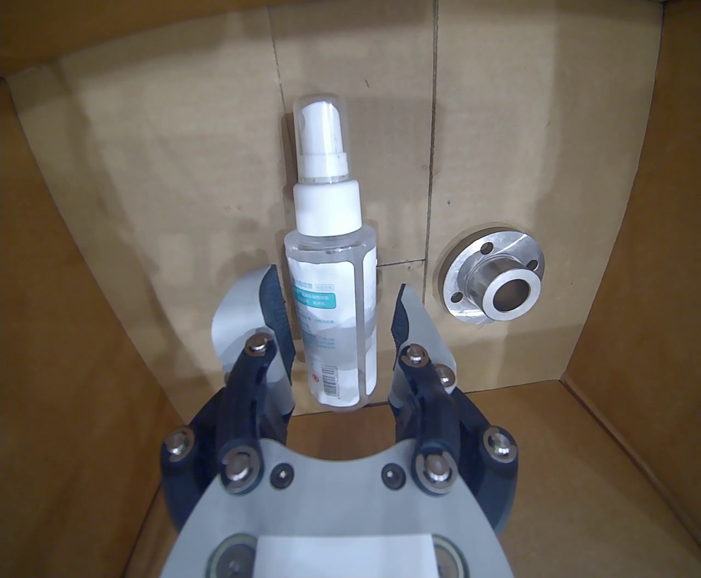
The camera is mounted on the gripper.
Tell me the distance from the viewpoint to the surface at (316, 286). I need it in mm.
113 millimetres.
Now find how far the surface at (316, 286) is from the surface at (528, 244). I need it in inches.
4.6 inches.
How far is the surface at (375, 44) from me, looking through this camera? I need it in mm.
102 millimetres.
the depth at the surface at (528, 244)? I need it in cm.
13.8 centimetres.
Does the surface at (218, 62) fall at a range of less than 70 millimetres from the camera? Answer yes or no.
No.
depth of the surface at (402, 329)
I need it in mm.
116 millimetres.
